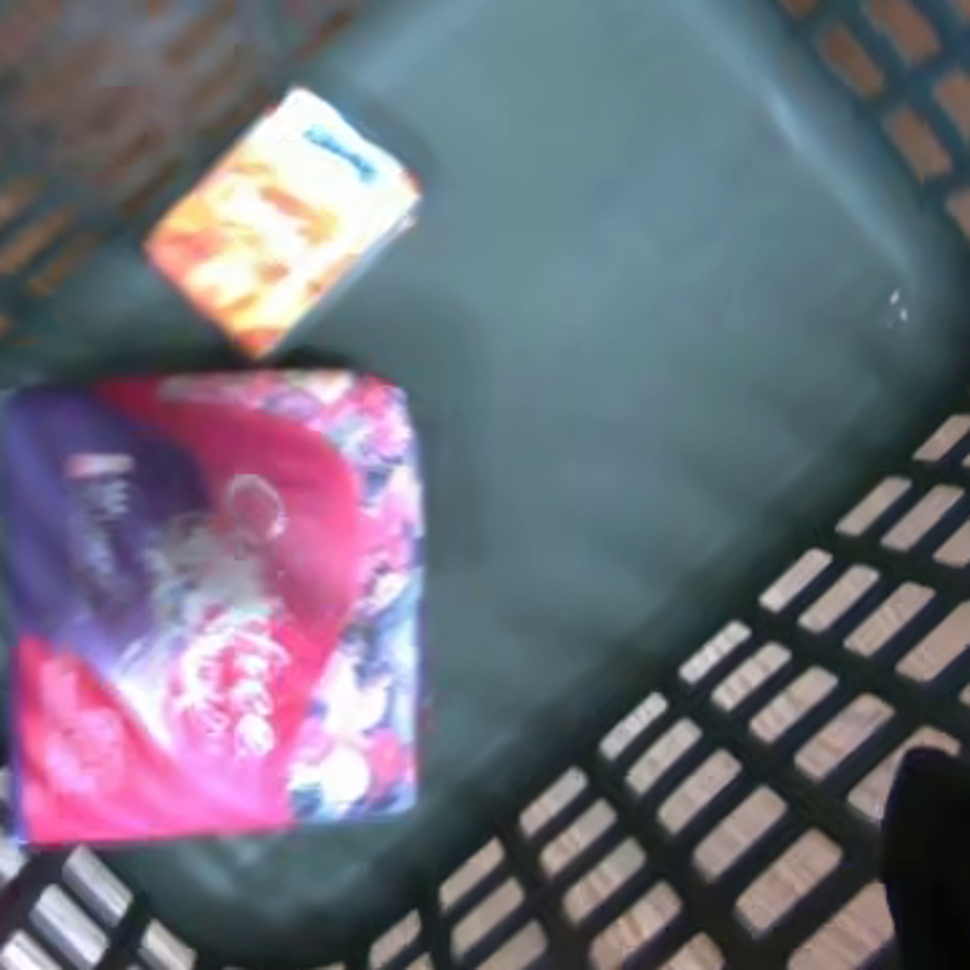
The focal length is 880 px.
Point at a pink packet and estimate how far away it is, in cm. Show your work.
Pixel: (214, 599)
Opposite edges: (205, 372), (226, 835)
Apparent span = √((226 − 205)² + (835 − 372)²) = 463 px
True span ≈ 13.0 cm
Depth = focal length × true span ÷ apparent span = 880 × 13.0 ÷ 463 = 24.7 cm
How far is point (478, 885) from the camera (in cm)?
28.0
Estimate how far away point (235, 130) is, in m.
0.274
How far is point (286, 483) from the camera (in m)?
0.243
